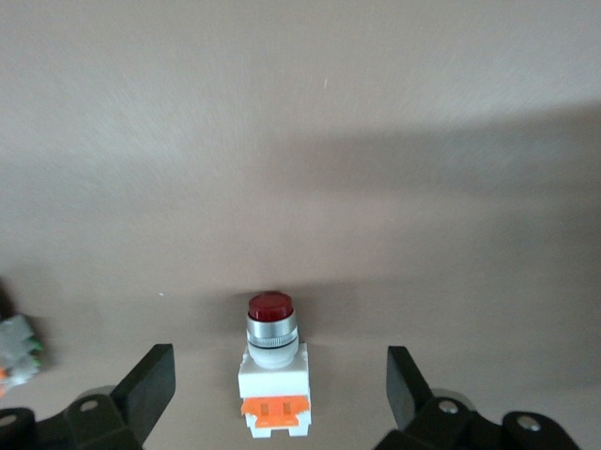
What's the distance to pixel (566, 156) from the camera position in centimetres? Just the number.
19.5

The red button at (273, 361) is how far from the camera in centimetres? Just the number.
18.7

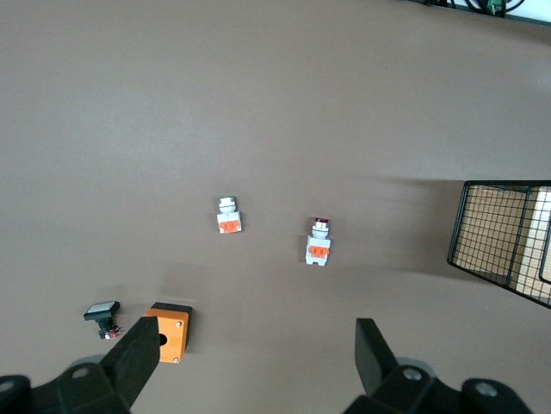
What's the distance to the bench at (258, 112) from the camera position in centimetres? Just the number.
58.9

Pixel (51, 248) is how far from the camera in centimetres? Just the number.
60.0

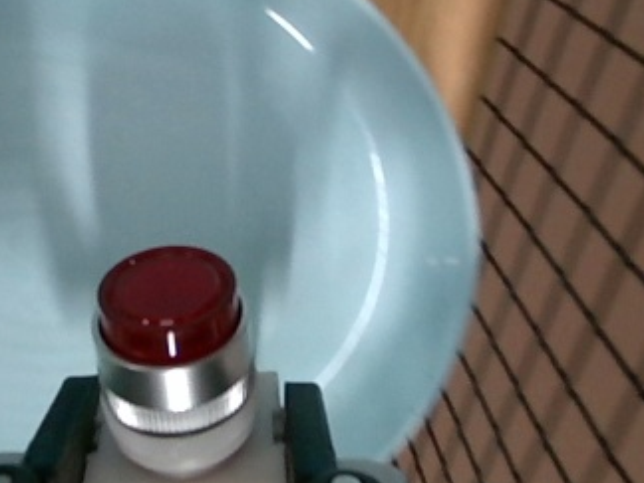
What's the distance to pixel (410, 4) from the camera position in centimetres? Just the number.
15.5

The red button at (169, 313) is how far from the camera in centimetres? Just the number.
12.1

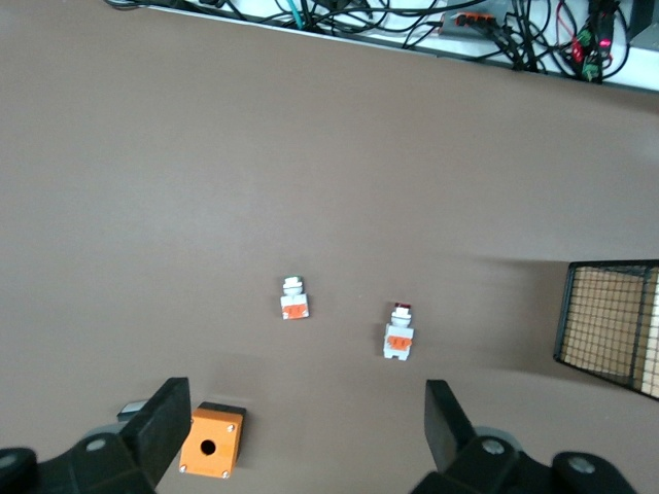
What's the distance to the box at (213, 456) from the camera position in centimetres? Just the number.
55.1

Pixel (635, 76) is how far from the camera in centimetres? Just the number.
64.0

